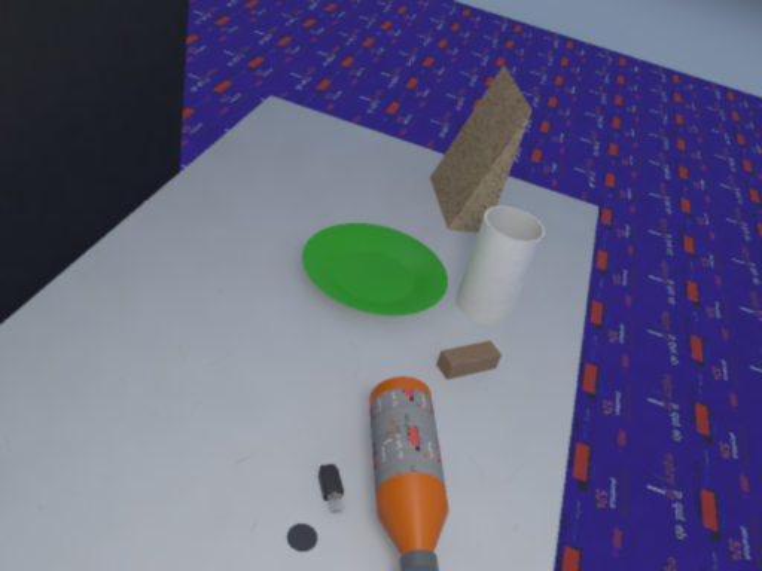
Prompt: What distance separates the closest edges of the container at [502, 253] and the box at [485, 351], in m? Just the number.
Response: 0.054

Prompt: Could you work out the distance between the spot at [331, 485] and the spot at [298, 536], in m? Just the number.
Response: 0.051

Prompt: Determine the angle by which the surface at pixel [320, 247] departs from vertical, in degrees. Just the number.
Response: 69

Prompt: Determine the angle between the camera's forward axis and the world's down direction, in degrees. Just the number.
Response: 53

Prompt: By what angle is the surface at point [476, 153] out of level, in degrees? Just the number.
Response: 73

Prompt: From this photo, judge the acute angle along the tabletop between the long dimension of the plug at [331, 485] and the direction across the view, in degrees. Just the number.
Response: 75

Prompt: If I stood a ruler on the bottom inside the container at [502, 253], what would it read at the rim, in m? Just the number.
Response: 0.118

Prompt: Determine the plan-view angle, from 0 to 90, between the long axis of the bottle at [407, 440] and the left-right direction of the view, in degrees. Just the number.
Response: 86

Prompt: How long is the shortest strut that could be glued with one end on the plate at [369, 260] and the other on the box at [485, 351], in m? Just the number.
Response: 0.063

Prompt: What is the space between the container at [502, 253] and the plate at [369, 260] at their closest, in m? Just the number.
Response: 0.014

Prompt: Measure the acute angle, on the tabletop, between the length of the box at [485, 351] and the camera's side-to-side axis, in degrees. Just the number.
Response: 27

